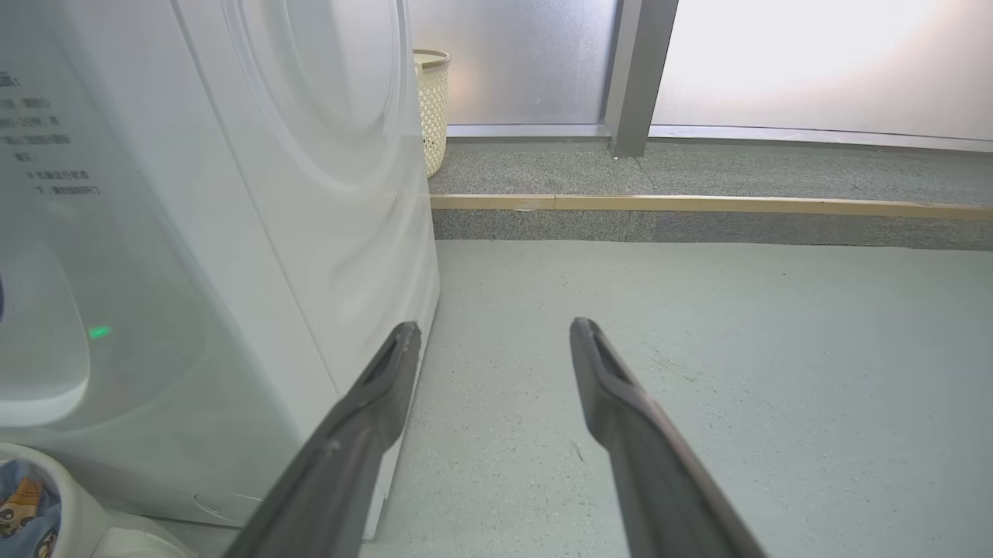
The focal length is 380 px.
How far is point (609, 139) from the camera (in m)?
1.03
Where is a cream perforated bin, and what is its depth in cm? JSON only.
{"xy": [431, 108], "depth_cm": 77.9}
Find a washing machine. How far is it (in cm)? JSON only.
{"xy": [255, 233], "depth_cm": 21.3}
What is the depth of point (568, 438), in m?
0.53
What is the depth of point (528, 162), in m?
1.01
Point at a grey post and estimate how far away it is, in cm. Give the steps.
Position in the image: (636, 77)
Opposite edges: (611, 74), (660, 80)
Apparent size = sqrt((660 - 611)**2 + (80 - 74)**2) = 49 px
True size ~ 12.1 cm
Distance from the camera = focal length * true size / apparent size = 380 * 12.1 / 49 = 93.8 cm
